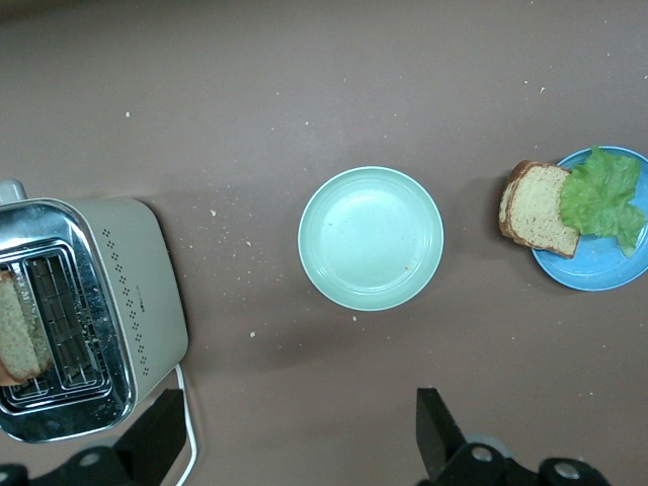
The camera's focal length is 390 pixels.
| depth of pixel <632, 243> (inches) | 21 |
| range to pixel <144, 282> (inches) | 18 |
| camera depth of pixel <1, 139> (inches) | 21 |
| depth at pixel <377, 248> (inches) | 22 |
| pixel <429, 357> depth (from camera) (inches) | 23 |
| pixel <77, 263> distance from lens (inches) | 15 |
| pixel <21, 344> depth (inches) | 15 |
